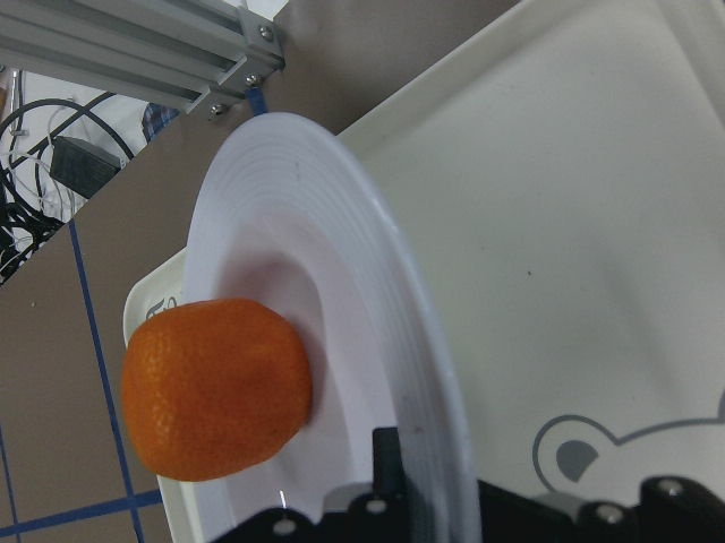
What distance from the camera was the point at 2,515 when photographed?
55.6cm

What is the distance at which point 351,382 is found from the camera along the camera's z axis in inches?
7.60

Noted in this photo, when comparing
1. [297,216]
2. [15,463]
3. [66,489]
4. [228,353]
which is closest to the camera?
[297,216]

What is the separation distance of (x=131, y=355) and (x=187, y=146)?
19.3 cm

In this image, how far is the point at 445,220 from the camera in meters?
0.237

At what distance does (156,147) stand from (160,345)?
22.2 centimetres

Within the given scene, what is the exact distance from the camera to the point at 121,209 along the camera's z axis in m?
0.399

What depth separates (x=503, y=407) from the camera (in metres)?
0.222

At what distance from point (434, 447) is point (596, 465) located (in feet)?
0.380

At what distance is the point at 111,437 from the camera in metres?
0.418

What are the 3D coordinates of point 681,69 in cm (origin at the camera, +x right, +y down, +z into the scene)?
(11.0, -7.0, 18.2)

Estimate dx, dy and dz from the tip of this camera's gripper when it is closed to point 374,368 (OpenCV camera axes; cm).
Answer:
(-0.9, -2.5, 2.0)

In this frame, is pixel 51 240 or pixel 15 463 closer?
pixel 51 240

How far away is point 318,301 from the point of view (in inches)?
7.87

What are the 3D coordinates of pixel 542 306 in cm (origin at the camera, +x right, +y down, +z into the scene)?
(7.1, 1.4, 21.2)

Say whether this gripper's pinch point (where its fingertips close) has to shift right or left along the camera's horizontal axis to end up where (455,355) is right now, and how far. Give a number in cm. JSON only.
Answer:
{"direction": "right", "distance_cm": 2.9}

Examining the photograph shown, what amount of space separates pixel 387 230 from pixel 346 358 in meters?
0.084

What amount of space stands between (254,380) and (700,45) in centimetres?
19.8

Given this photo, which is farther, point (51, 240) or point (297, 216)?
point (51, 240)

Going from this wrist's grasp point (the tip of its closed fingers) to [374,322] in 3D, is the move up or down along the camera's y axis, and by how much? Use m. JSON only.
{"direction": "up", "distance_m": 0.045}

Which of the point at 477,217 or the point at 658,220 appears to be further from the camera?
the point at 477,217

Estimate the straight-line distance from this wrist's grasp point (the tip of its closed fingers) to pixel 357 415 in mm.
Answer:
34

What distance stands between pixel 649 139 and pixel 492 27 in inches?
3.05

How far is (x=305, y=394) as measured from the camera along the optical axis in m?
0.215

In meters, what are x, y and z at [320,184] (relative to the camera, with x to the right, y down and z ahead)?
(-0.013, -0.024, 0.147)

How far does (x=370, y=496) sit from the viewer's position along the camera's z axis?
115 millimetres

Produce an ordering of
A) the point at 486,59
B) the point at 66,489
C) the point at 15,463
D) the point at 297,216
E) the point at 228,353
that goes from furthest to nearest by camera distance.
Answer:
the point at 15,463, the point at 66,489, the point at 486,59, the point at 228,353, the point at 297,216
